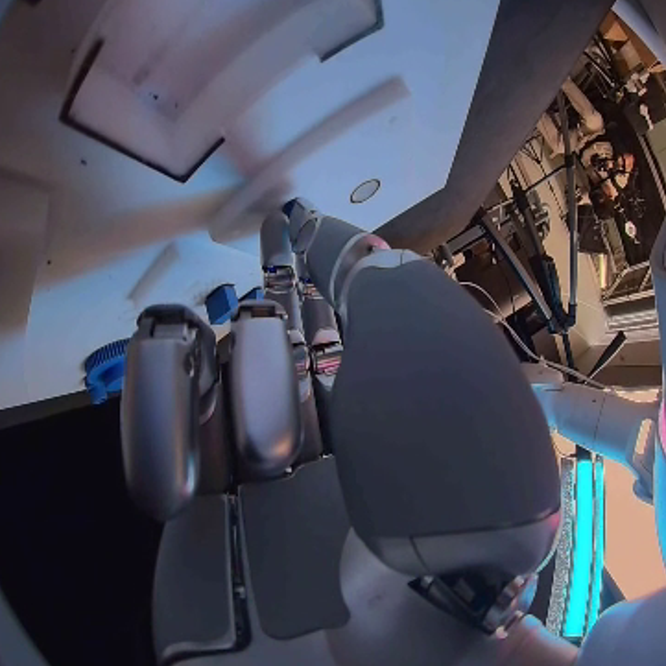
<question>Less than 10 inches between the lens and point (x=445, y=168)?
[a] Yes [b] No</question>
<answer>[a]</answer>
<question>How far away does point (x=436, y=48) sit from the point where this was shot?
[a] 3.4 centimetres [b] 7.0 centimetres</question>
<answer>[b]</answer>
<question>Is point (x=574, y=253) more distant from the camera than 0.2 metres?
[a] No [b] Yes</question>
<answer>[b]</answer>
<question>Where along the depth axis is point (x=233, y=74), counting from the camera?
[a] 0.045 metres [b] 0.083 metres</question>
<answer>[a]</answer>
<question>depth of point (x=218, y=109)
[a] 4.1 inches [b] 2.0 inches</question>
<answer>[b]</answer>
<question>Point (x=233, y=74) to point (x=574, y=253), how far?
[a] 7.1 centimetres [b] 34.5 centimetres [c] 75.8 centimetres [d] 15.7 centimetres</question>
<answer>[c]</answer>
